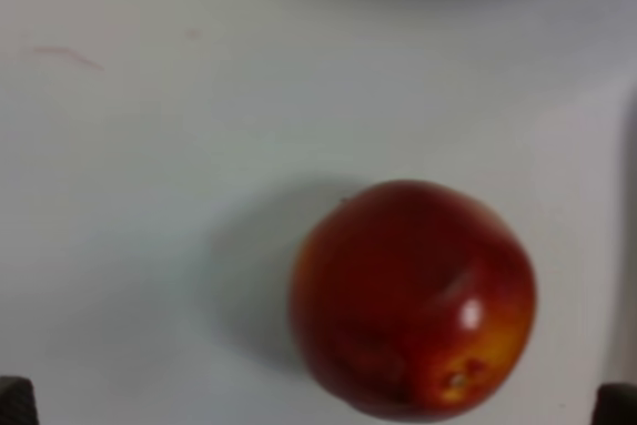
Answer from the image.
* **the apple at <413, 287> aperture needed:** 6 cm
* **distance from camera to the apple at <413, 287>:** 16 cm
